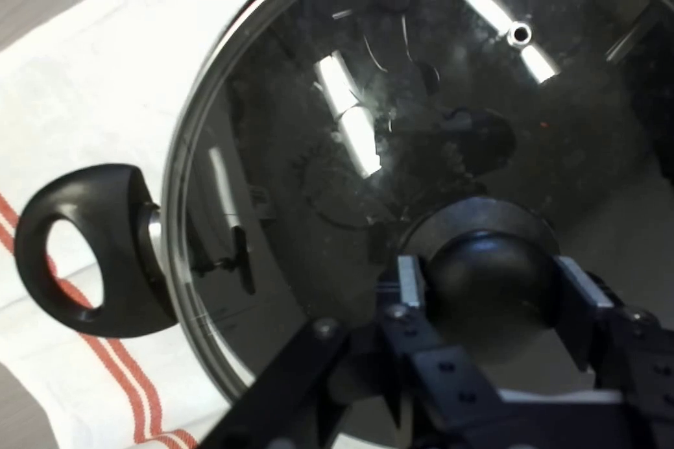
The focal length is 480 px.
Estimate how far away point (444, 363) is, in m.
0.098
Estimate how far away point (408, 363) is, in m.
0.102
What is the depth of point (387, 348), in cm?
11.6
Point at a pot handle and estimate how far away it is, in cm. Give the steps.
Location: (102, 254)
Edge pixels: (16, 266), (151, 245)
Span in the image = √((151 - 16)² + (266 - 245)²) = 137 px
Actual span ≈ 6.3 cm
Distance = focal length · actual span / span in the image = 480 · 6.3 / 137 = 22.1 cm
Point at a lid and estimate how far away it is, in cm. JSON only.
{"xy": [596, 162], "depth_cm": 19.2}
